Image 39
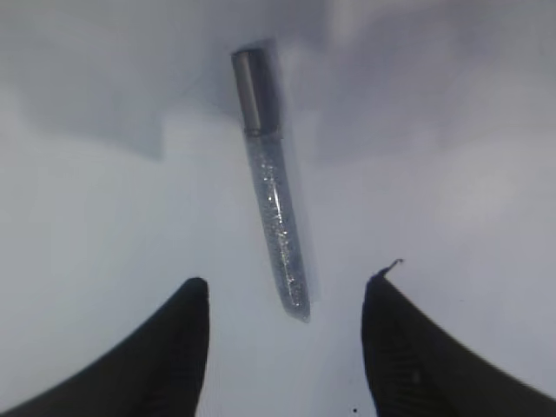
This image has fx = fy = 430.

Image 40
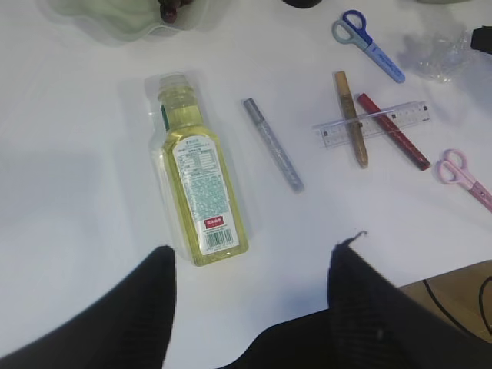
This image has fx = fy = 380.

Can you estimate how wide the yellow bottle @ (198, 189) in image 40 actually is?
Maybe 0.059 metres.
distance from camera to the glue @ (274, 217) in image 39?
It's about 0.188 metres away.
